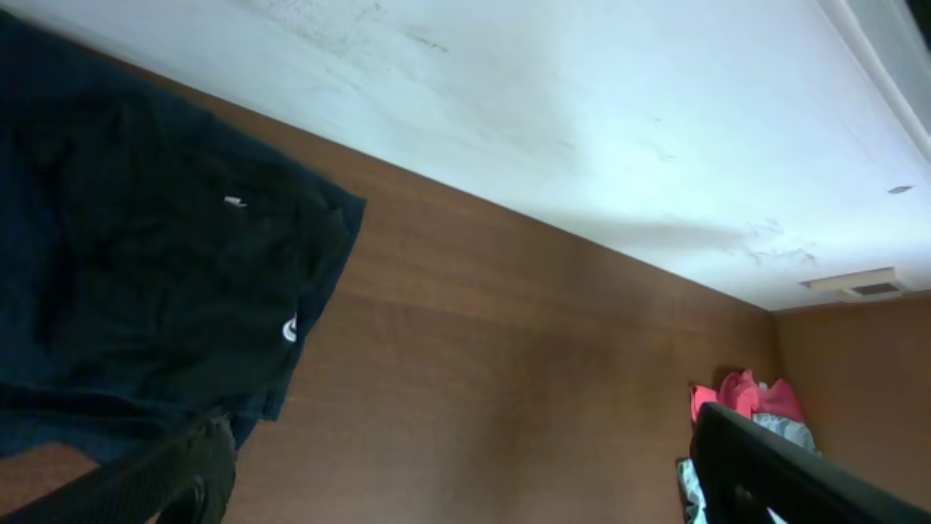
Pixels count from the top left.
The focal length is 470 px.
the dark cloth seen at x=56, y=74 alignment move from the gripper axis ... 0.271 meters to the left, 0.048 meters up
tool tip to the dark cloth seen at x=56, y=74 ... 0.378 meters
